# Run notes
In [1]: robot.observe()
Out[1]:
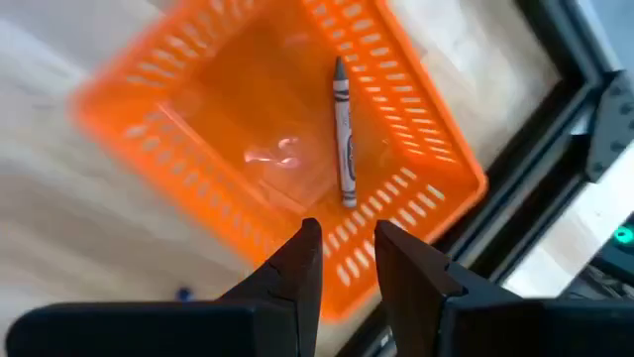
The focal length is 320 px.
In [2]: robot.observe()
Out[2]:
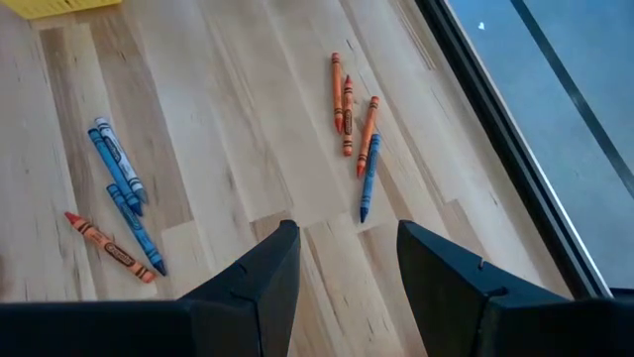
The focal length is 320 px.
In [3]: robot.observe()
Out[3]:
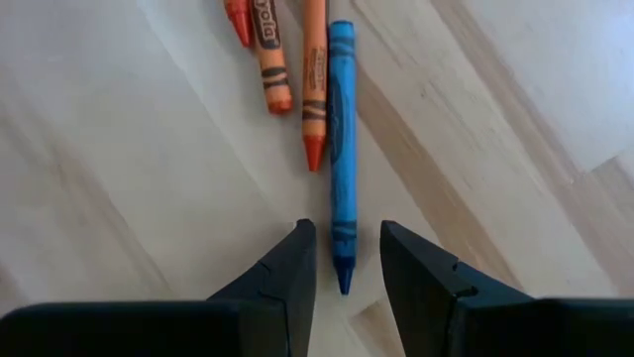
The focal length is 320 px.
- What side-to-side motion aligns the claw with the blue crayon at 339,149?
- Left: 0.5 centimetres
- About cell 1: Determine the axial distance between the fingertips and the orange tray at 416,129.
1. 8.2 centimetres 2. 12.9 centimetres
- 1. 8.2 centimetres
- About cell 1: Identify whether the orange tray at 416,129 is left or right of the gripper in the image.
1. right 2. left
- 1. right
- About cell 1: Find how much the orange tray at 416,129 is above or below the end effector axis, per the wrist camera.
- Up: 1.8 centimetres
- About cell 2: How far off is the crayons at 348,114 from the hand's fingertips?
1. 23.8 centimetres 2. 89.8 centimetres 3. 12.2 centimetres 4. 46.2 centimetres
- 1. 23.8 centimetres
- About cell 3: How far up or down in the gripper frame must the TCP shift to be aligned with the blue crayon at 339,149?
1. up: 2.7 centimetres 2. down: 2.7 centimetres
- 1. up: 2.7 centimetres
